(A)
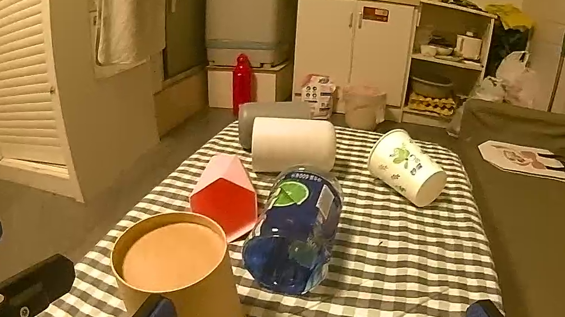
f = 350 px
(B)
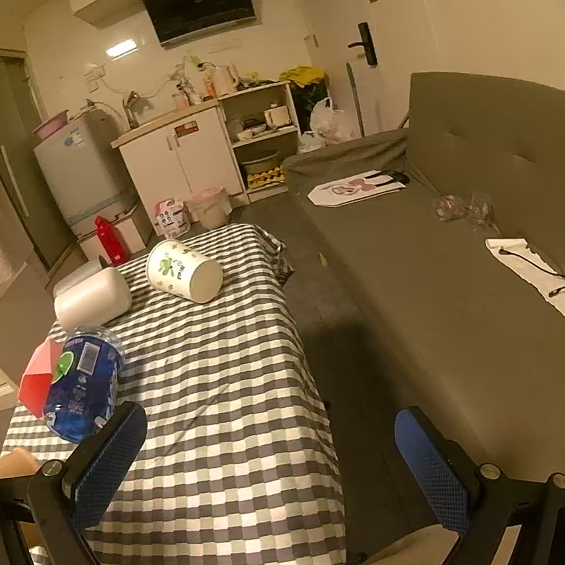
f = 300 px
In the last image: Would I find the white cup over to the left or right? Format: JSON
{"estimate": "left"}
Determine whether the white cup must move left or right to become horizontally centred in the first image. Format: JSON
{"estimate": "left"}
